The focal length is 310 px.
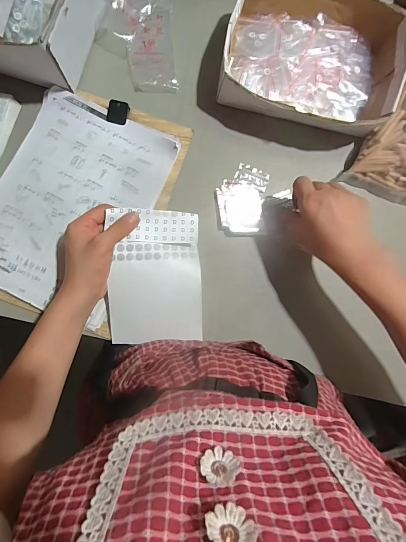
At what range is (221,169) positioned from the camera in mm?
452

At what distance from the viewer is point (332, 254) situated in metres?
0.365

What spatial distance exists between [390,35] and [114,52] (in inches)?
16.18

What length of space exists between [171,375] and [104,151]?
0.315m

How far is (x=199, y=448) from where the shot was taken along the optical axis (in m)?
0.225

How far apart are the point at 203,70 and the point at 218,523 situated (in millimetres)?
522

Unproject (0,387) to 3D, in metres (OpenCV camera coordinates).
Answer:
(-0.213, 0.120, 0.325)

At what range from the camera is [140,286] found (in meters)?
0.413

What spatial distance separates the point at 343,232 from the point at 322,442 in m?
0.217

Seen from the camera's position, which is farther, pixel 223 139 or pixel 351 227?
pixel 223 139

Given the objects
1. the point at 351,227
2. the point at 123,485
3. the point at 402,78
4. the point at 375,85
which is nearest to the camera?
the point at 123,485

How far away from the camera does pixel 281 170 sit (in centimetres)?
46.6

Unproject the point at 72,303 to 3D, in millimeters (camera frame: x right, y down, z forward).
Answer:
(-151, 35, 354)

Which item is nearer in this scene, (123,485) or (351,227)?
(123,485)

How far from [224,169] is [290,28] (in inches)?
9.63

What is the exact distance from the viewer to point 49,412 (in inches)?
13.86

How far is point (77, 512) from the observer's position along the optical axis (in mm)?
193

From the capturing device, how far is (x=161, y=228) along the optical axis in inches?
16.14

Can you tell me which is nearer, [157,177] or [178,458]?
[178,458]

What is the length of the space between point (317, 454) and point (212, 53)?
516mm

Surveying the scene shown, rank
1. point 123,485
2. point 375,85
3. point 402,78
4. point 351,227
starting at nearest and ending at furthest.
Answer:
point 123,485 → point 351,227 → point 402,78 → point 375,85

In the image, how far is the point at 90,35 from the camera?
42.2 cm

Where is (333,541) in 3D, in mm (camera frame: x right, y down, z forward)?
(69, 143, 190)
